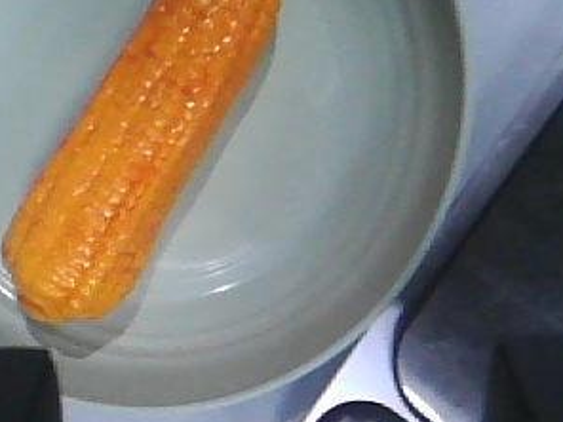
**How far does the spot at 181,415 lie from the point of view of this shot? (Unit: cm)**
31.7 cm.

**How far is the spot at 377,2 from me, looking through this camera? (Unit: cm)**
29.4 cm.

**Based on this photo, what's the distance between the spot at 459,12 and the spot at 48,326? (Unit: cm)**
16.4 cm.

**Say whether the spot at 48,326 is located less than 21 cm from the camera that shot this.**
No.

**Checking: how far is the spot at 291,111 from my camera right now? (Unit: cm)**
30.2 cm.

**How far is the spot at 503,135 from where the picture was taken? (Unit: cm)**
29.4 cm.

